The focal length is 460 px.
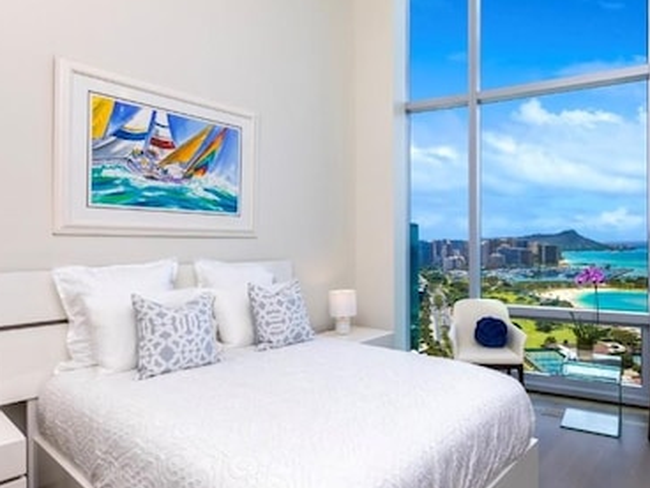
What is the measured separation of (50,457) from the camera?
86.2 inches

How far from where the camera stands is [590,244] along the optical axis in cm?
346

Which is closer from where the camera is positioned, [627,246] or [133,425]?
[133,425]

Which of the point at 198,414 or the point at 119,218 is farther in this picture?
the point at 119,218

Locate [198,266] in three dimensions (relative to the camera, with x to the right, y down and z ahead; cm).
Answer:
(-78, 14, 311)

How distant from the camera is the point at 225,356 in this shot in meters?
2.65

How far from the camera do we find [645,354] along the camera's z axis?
318 centimetres

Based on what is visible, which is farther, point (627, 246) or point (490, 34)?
point (490, 34)

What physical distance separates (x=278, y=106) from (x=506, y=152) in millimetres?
1951

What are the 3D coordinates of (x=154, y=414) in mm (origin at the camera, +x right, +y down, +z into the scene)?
(-590, 609, 1742)

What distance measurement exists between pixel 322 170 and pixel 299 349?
183 cm

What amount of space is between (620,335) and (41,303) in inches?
149

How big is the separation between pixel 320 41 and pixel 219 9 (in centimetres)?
100

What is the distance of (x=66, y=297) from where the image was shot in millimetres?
2537

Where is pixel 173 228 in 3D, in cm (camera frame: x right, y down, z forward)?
(-92, -9, 306)

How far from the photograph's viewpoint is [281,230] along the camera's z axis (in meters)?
3.74

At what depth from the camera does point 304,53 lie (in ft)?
12.8

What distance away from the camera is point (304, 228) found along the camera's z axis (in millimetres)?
3912

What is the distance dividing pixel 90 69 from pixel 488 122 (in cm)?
298

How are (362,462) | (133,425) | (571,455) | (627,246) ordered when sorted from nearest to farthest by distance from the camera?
1. (362,462)
2. (133,425)
3. (571,455)
4. (627,246)

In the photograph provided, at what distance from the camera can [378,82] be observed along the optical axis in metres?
4.21

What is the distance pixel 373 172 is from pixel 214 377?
2.58 metres

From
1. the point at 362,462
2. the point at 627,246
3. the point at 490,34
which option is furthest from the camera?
the point at 490,34
